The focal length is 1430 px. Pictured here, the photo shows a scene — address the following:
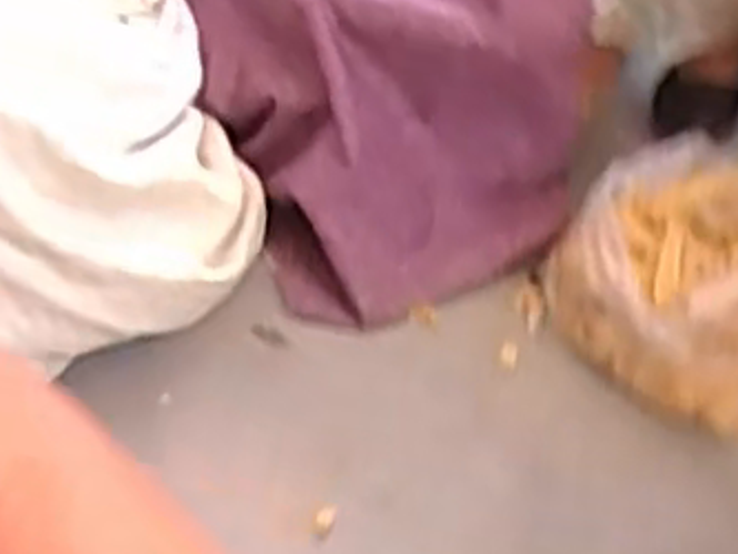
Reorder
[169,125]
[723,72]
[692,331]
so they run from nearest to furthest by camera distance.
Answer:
[692,331] → [169,125] → [723,72]

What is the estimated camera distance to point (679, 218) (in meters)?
1.185

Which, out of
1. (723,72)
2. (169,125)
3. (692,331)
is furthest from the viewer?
(723,72)

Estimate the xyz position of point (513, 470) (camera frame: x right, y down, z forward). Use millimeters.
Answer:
(112, 150, 1107)

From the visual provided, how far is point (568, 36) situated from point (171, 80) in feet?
1.181

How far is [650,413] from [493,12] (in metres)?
0.388

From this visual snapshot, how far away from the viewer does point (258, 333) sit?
1227 mm

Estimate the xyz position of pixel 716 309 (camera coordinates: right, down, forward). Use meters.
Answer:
(0.268, 0.025, 1.097)

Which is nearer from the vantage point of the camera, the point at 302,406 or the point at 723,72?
the point at 302,406

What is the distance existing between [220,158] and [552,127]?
299mm

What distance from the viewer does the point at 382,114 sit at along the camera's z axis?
1225 mm

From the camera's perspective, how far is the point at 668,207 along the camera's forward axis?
3.891 ft

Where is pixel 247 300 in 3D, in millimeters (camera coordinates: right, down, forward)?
(-105, 20, 1238)

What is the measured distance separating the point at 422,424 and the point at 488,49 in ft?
1.097

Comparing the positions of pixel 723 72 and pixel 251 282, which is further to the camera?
pixel 723 72

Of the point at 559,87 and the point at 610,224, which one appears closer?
the point at 610,224

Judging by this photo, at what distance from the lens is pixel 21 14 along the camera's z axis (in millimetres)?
1232

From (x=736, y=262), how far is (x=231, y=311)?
16.90 inches

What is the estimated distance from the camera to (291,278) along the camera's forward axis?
125.3 cm

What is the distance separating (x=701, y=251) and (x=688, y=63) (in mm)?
292

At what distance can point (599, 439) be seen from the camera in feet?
3.658

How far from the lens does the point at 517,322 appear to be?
121.4 centimetres

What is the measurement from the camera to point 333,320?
1226mm
